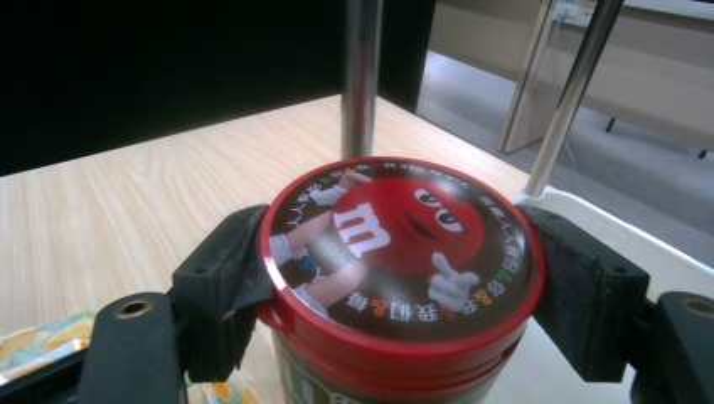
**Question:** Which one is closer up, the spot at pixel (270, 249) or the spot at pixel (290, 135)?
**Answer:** The spot at pixel (270, 249)

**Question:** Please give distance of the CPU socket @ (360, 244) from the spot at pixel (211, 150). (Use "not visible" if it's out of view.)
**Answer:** not visible

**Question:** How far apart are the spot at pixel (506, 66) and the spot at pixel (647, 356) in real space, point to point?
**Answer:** 157.9 cm

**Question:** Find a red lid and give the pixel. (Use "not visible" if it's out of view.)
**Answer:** (396, 244)

